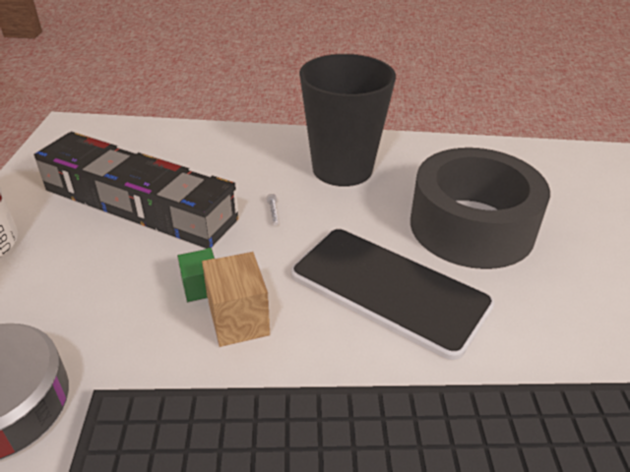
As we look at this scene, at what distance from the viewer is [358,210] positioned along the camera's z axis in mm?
536

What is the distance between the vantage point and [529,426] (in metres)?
0.352

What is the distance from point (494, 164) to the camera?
20.41 inches

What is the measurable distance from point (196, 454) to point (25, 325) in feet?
0.474

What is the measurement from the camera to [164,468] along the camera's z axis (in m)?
0.329

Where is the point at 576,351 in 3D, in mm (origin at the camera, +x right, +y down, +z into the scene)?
(183, 81, 417)

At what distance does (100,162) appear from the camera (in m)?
0.516

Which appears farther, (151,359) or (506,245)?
(506,245)

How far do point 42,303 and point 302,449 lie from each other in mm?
233

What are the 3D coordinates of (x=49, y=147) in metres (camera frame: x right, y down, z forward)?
(-0.238, -0.080, 0.534)

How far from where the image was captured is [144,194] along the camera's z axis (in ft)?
1.599

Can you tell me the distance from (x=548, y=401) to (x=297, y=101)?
6.175 ft

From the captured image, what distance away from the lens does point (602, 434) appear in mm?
349

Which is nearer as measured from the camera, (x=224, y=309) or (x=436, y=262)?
(x=224, y=309)

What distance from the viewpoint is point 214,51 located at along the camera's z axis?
246.7 centimetres

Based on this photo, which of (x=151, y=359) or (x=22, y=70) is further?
(x=22, y=70)

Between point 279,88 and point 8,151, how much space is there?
943 millimetres
